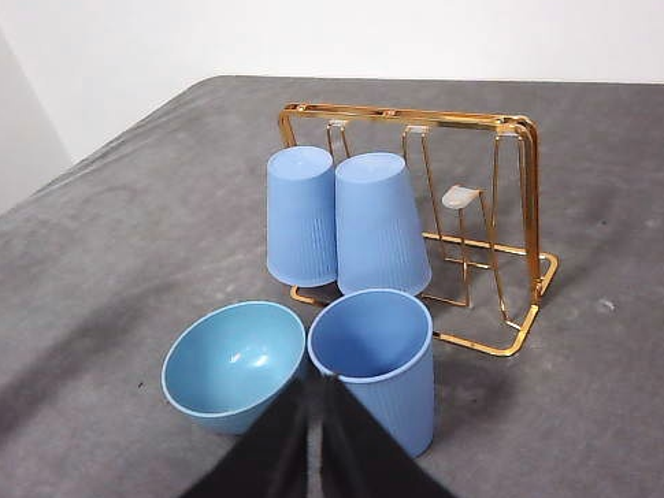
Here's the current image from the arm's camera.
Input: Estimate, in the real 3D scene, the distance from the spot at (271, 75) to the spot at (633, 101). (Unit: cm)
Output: 60.7
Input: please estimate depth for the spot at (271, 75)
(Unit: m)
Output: 1.111
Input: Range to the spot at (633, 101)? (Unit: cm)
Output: 74.6
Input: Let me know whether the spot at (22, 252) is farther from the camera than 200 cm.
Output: no
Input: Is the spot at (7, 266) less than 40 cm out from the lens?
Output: no
